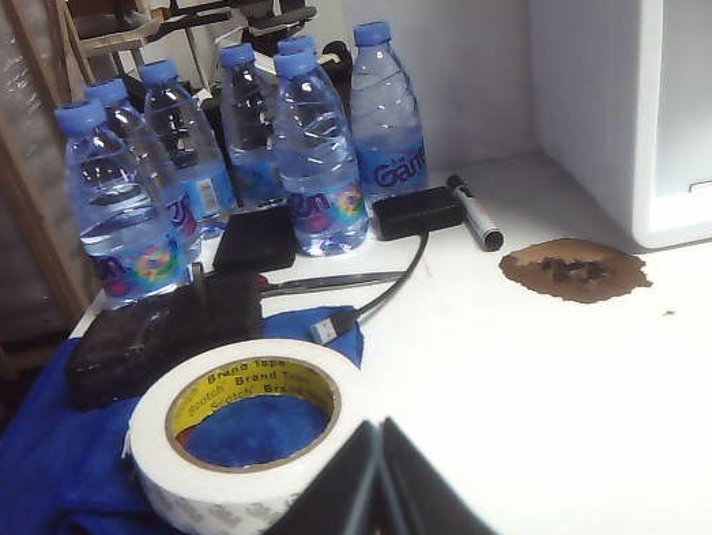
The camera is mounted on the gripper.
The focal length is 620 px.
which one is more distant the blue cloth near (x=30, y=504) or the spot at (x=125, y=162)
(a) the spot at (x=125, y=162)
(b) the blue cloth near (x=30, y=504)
a
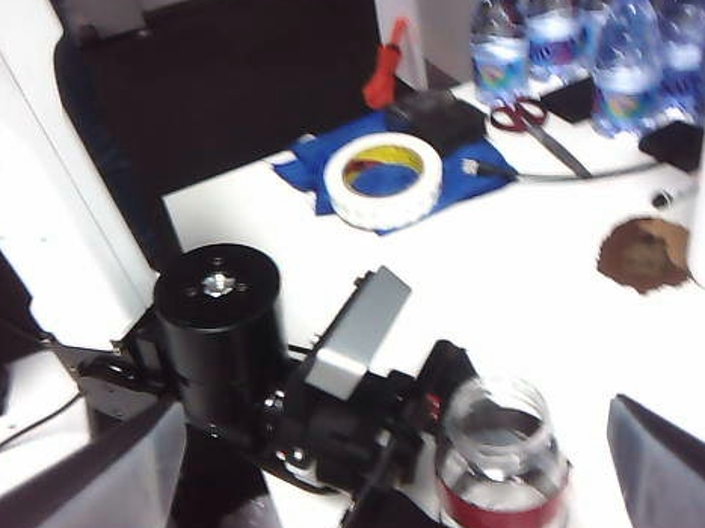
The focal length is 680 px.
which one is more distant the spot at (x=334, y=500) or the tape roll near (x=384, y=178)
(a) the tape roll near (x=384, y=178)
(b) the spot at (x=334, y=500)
a
